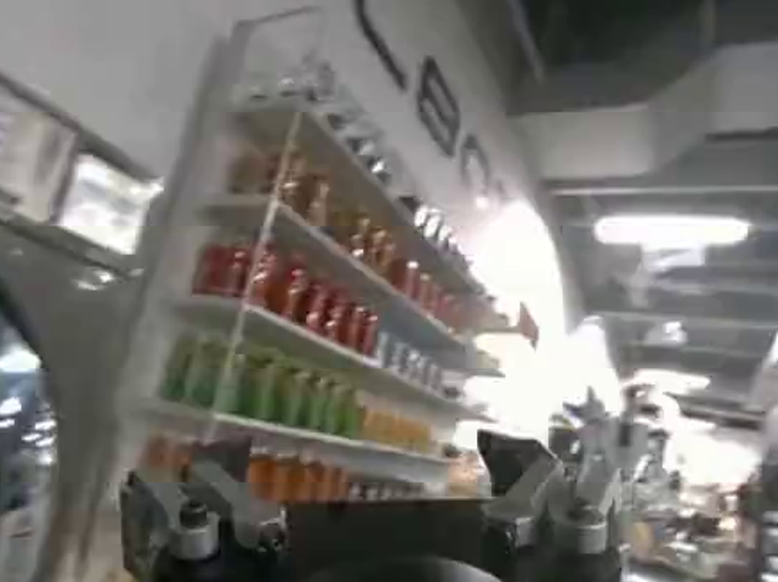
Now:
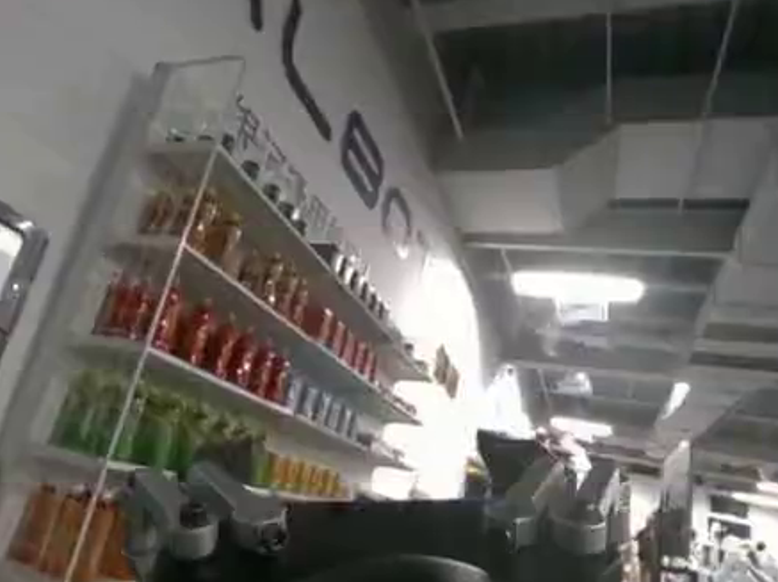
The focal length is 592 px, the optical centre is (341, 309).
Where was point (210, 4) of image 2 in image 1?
out of view
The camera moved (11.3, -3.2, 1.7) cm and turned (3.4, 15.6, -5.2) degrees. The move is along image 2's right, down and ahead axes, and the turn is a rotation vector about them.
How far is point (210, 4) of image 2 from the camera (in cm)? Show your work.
Match in image 1: out of view, so can't triangulate
Estimated depth ≈ 226.0 cm
